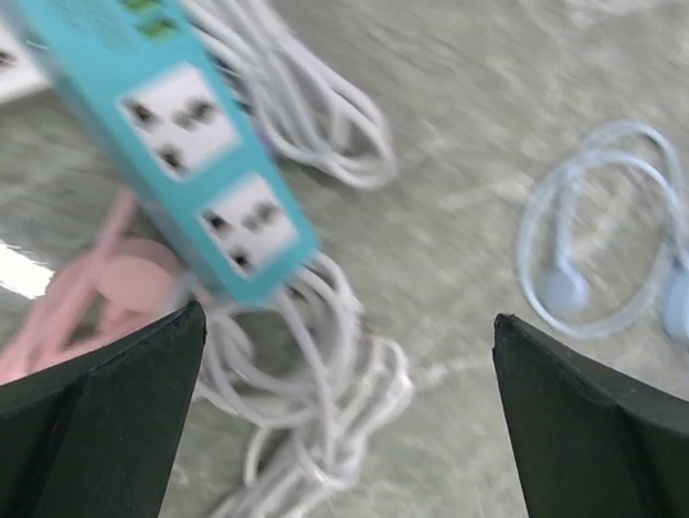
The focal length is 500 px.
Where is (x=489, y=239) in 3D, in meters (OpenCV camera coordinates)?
(0.113, -0.015, 0.384)

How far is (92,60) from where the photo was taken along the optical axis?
0.575 feet

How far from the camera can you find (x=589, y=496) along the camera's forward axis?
0.272 feet

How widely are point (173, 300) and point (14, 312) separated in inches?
3.36

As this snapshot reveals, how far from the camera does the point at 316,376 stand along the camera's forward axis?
0.908 feet

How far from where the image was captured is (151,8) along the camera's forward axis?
7.23 inches

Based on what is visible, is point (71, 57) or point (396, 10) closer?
point (71, 57)

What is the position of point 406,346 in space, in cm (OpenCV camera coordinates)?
(4.6, 6.5, 37.2)

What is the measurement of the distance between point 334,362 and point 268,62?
16.6cm

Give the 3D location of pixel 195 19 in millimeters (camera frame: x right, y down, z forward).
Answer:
(-63, -101, 213)

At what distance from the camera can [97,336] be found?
26.5 centimetres

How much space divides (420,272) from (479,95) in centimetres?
13.3

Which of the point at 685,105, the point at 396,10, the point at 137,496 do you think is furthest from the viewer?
the point at 685,105

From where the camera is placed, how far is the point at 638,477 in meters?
0.068

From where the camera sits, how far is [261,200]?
0.222 meters

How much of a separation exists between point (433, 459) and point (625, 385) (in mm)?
351

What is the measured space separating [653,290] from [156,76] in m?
0.492

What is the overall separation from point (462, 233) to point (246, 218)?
20.2cm

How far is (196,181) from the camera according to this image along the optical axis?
203mm

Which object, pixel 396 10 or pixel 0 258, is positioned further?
pixel 396 10

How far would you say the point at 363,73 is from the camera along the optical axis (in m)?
0.314

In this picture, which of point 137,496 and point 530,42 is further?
point 530,42

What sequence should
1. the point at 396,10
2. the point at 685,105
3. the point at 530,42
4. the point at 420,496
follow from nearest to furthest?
1. the point at 396,10
2. the point at 530,42
3. the point at 420,496
4. the point at 685,105
